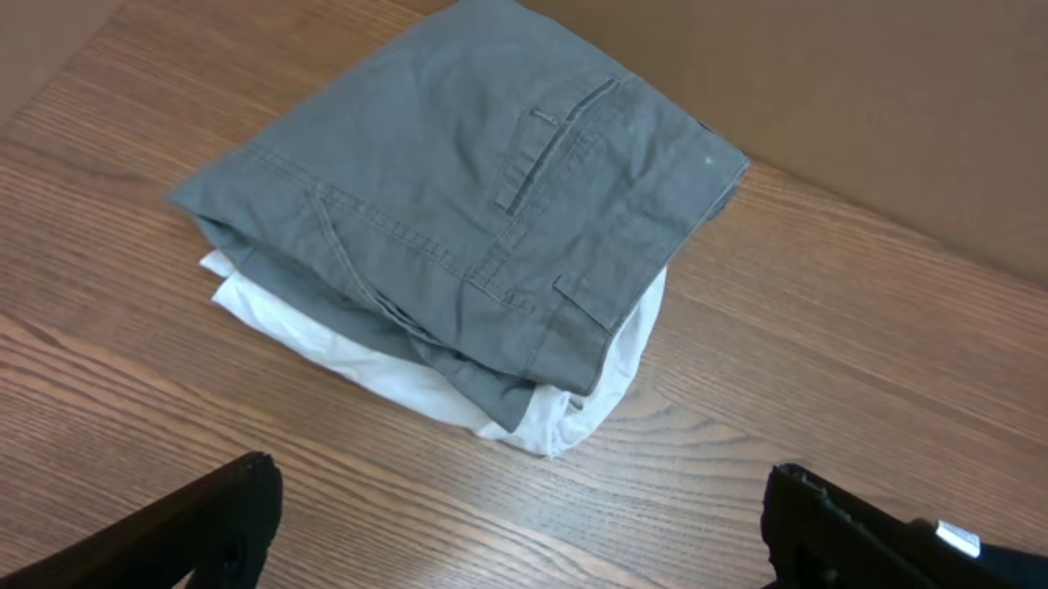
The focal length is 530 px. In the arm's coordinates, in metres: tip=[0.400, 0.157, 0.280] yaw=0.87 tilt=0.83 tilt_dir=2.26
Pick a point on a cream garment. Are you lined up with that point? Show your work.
Cream garment: at (565, 416)
Spot straight below the gripper: (444, 490)
Gap right in the picture ≈ 0.079 m
Gap up in the picture ≈ 0.049 m
Picture right, in the arm's axes = (cos(yaw), sin(yaw)) = (cos(0.87), sin(0.87)) = (0.645, 0.764)
Picture up, in the arm's axes = (-sin(yaw), cos(yaw)) = (-0.764, 0.645)
Move = gap right × picture right + gap up × picture up = 0.079 × (0.645, 0.764) + 0.049 × (-0.764, 0.645) = (0.014, 0.092) m
New position = tip + move = (0.400, 0.157) + (0.014, 0.092) = (0.414, 0.249) m
Distance to move = √(0.014² + 0.092²) = 0.093 m
Lined up (within 0.02 m)? 0.093 ≥ 0.02, so no
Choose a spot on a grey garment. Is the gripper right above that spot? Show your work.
Grey garment: at (460, 210)
Spot straight below the gripper: (444, 490)
Gap right in the picture ≈ -0.005 m, after correcting for the viewing angle (in raw pixels, the point is right of the landing spot)
Gap up in the picture ≈ 0.154 m
Picture right, in the arm's axes = (cos(yaw), sin(yaw)) = (cos(0.87), sin(0.87)) = (0.645, 0.764)
Picture up, in the arm's axes = (-sin(yaw), cos(yaw)) = (-0.764, 0.645)
Move = gap right × picture right + gap up × picture up = -0.005 × (0.645, 0.764) + 0.154 × (-0.764, 0.645) = (-0.121, 0.096) m
New position = tip + move = (0.400, 0.157) + (-0.121, 0.096) = (0.279, 0.253) m
Distance to move = √((-0.121)² + 0.096²) = 0.154 m
Lined up (within 0.02 m)? 0.154 ≥ 0.02, so no
